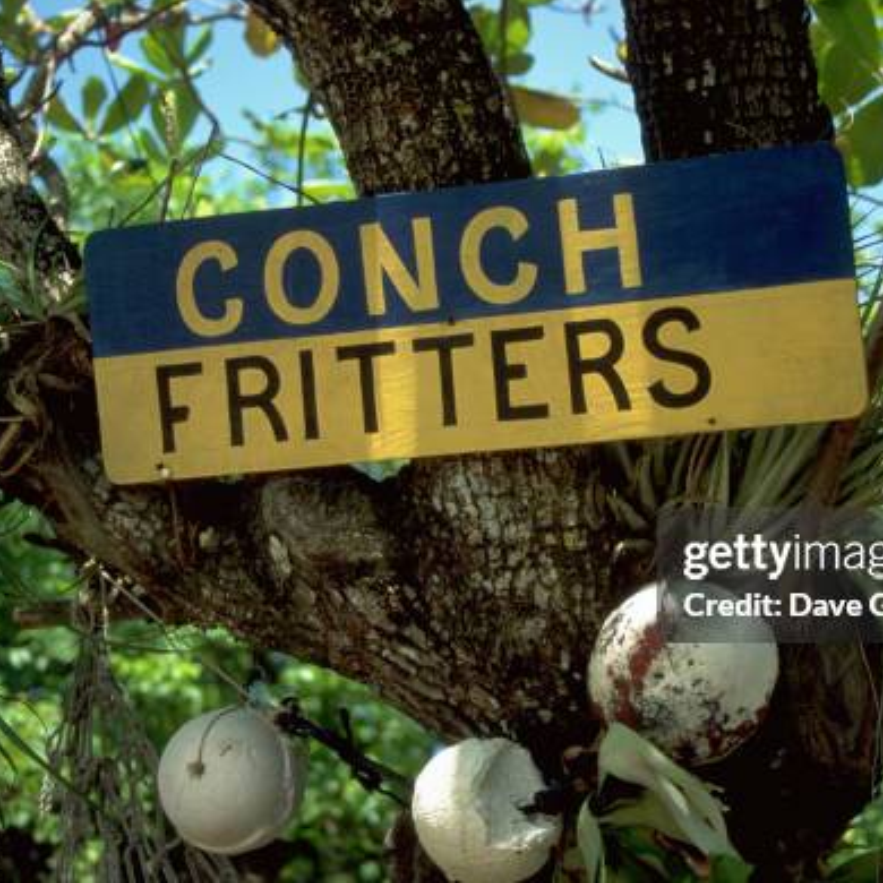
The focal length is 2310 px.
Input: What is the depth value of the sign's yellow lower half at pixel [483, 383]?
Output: Close to 186 cm.
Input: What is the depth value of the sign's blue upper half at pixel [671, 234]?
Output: Close to 186 cm.
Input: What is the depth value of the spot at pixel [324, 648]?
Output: Close to 193 cm.
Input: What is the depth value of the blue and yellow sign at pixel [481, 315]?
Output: Close to 187 cm.
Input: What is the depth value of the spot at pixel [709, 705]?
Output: Close to 176 cm.
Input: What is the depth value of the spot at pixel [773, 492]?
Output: Close to 185 cm.
